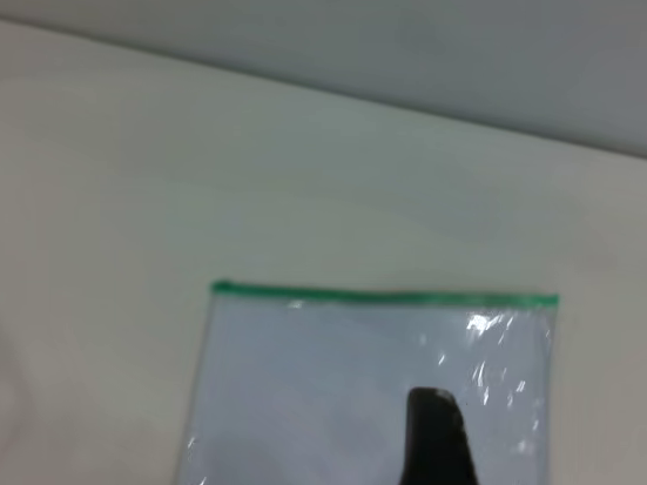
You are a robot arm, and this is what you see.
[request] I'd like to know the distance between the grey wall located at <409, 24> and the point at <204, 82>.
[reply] Roughly 26.8 cm.
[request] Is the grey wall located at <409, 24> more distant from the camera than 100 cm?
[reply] No.
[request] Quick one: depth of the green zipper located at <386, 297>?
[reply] Roughly 66.5 cm.
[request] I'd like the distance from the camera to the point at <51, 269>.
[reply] Roughly 72.7 cm.
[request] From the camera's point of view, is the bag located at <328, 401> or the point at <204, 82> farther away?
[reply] The point at <204, 82>.
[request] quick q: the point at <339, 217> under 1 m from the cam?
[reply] Yes.
